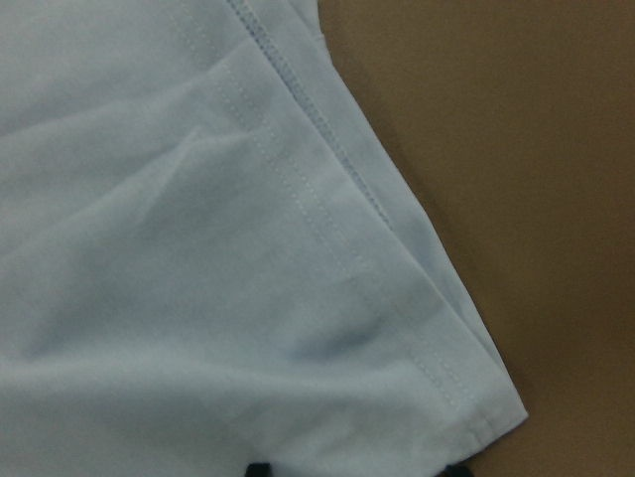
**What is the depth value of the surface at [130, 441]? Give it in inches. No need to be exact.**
6 inches

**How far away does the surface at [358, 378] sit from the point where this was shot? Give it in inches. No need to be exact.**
6 inches

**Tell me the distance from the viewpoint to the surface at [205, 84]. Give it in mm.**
161 millimeters

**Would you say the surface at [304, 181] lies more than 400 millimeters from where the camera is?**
No

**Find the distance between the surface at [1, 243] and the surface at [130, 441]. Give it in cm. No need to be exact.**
8 centimeters

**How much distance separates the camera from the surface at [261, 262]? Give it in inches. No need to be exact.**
6 inches

